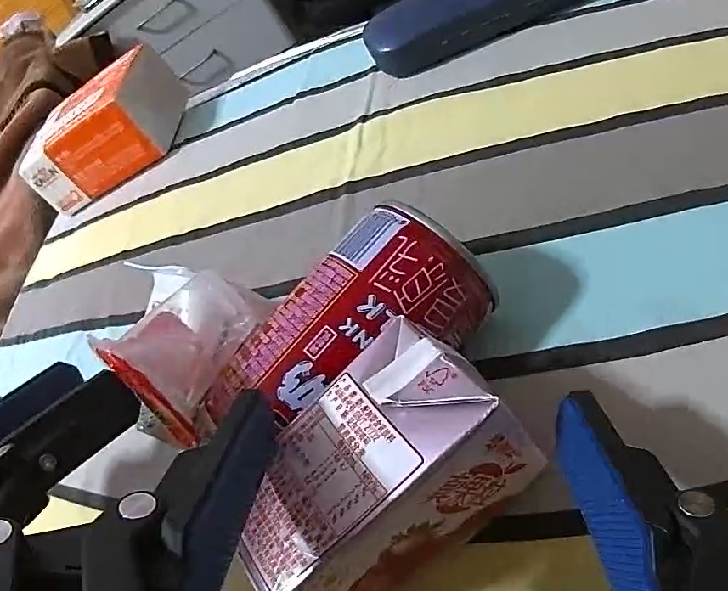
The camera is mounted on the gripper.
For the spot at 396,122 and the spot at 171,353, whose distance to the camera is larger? The spot at 396,122
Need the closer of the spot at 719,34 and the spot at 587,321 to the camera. The spot at 587,321
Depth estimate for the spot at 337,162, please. Approximately 261 mm
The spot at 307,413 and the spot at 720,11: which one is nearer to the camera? The spot at 307,413
